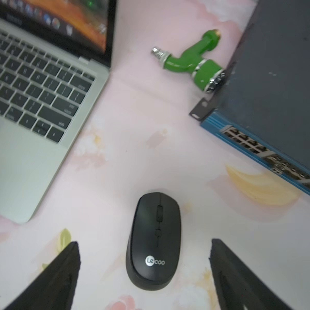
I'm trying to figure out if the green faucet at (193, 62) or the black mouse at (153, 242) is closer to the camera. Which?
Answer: the black mouse
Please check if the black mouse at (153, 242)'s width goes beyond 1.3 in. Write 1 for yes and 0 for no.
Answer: 1
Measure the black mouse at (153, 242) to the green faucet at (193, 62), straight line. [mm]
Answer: 234 mm
